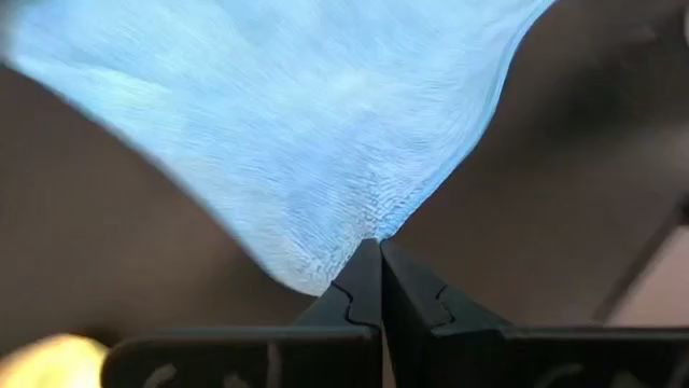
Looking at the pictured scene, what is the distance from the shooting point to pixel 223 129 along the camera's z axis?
0.717 ft

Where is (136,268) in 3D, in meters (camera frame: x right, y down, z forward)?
(-0.132, 0.044, 0.216)

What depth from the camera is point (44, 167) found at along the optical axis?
8.41 inches

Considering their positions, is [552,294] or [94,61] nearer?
[94,61]

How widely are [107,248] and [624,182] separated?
395 mm

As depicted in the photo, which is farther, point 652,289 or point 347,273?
point 652,289

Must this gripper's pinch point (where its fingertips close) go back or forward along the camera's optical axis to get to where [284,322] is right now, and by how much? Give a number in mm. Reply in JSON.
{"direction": "forward", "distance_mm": 119}

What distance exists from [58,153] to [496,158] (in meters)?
0.303

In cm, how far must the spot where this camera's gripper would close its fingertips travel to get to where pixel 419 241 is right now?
14.8

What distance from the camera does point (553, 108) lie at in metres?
0.287

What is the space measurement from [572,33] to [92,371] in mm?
426

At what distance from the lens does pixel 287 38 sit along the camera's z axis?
0.235 m

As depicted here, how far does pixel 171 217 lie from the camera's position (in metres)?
0.224

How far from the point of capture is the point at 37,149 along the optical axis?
21.4cm

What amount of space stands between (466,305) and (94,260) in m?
0.232

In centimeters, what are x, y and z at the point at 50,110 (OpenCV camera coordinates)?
(-18.8, -5.5, 21.7)

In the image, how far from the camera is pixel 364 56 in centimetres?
23.9

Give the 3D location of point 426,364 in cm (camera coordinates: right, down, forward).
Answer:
(1.4, 3.0, 6.2)

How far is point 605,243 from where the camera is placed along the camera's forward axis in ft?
0.926

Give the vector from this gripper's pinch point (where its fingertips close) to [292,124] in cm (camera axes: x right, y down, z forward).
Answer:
(-4.5, -6.6, 11.3)

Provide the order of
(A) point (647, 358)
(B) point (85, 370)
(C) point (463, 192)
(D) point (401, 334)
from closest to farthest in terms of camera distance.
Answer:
(A) point (647, 358), (D) point (401, 334), (B) point (85, 370), (C) point (463, 192)

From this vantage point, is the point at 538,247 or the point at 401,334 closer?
the point at 401,334

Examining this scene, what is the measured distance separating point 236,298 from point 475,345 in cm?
20.7

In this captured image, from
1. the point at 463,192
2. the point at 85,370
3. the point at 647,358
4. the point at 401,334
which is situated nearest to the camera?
the point at 647,358

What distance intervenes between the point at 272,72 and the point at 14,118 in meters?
0.161

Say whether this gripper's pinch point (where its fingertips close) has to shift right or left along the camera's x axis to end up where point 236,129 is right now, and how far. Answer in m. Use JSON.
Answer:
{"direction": "left", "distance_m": 0.080}

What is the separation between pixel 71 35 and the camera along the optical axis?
0.212 metres
